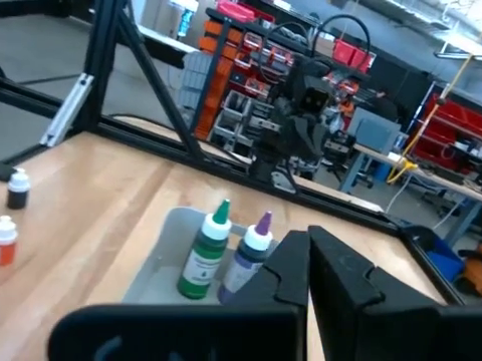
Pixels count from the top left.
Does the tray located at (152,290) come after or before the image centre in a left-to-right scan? before
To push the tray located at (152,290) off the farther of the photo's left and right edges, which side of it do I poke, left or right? left
